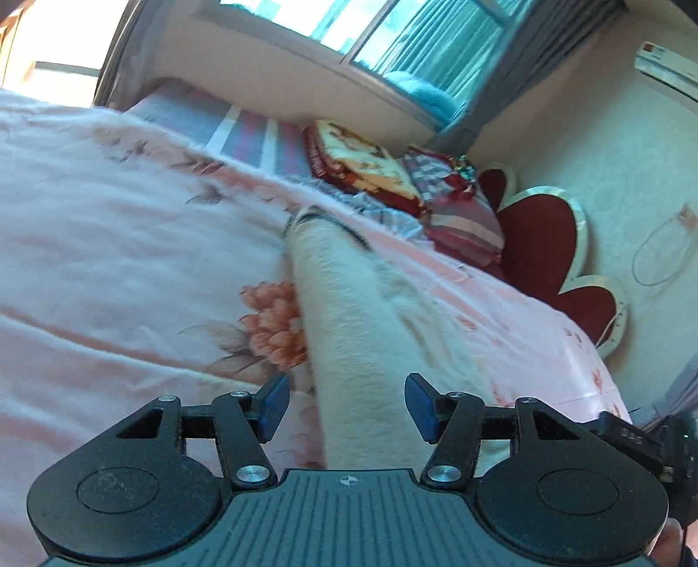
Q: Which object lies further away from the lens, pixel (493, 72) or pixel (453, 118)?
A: pixel (453, 118)
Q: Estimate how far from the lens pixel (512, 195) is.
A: roughly 1.65 metres
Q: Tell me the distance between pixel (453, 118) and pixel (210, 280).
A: roughly 1.95 metres
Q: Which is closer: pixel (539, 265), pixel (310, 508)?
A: pixel (310, 508)
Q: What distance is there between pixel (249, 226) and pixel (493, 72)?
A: roughly 1.87 metres
